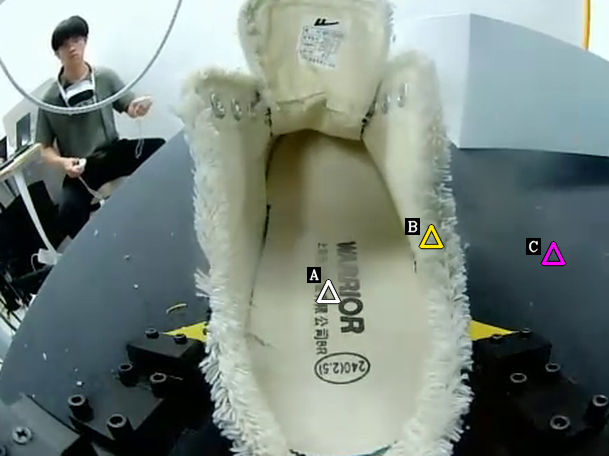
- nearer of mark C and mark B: mark B
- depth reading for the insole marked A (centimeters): 11
